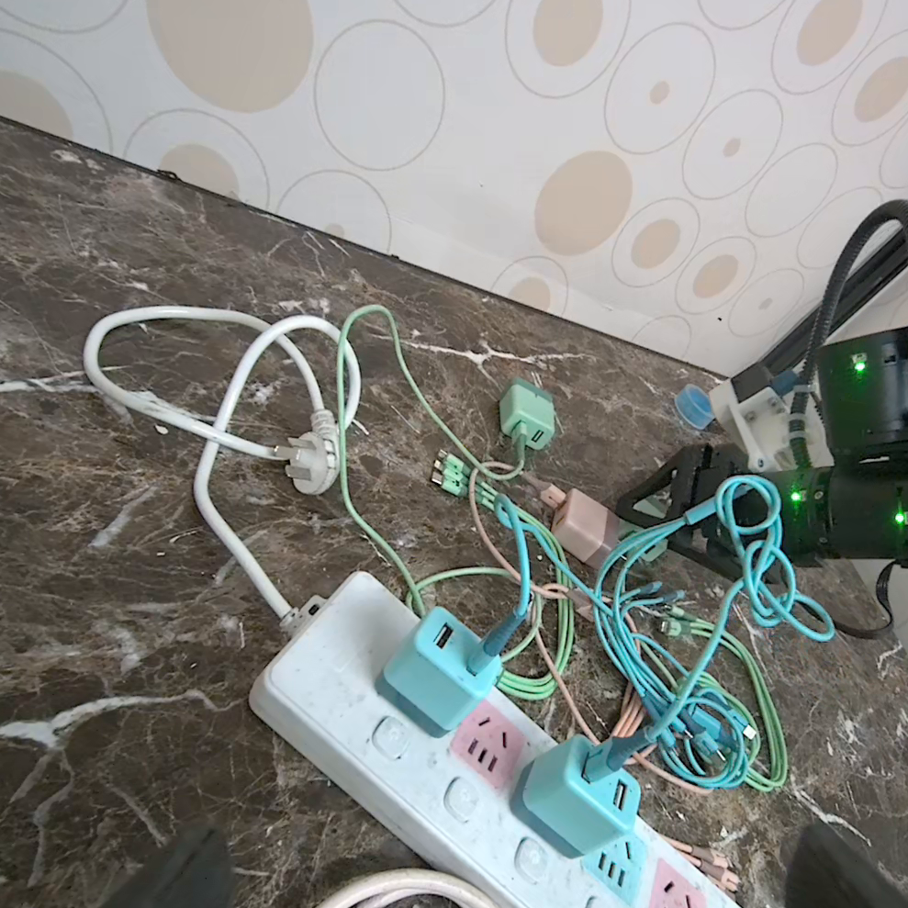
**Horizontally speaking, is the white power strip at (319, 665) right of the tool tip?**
nope

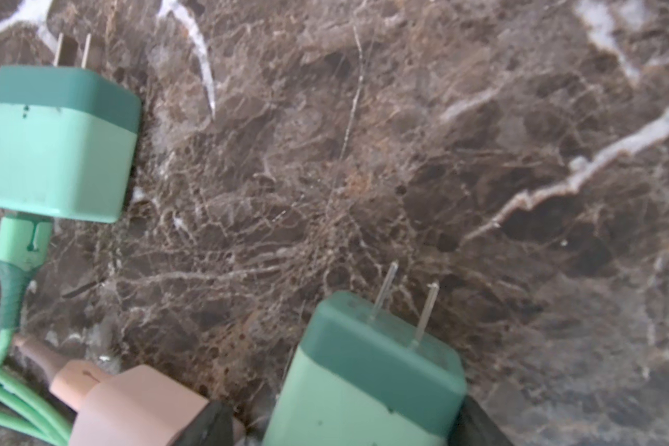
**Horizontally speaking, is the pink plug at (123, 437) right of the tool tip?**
nope

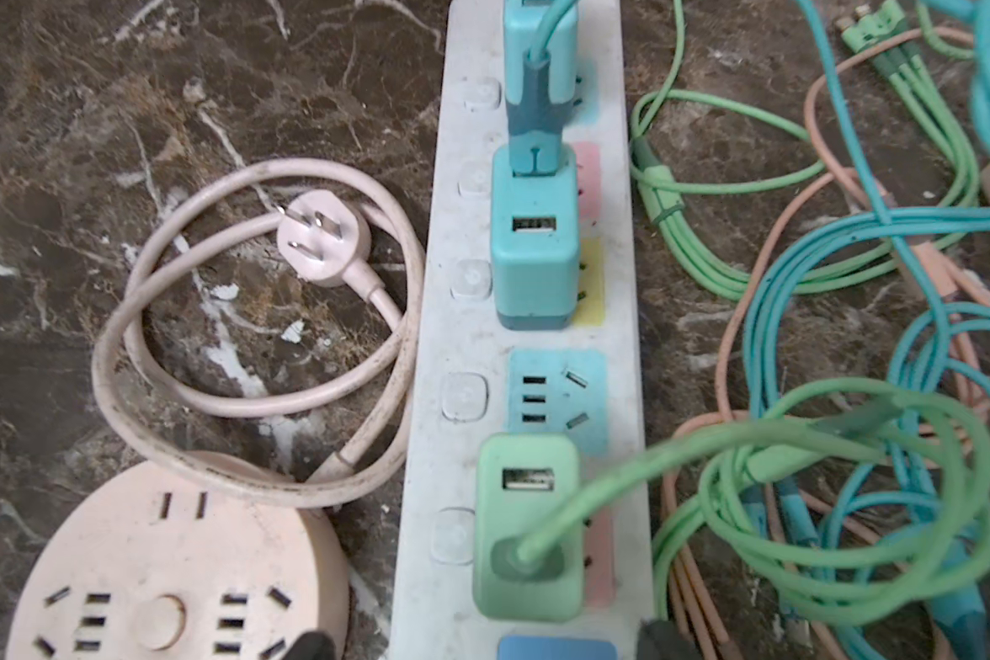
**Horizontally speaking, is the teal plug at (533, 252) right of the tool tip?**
yep

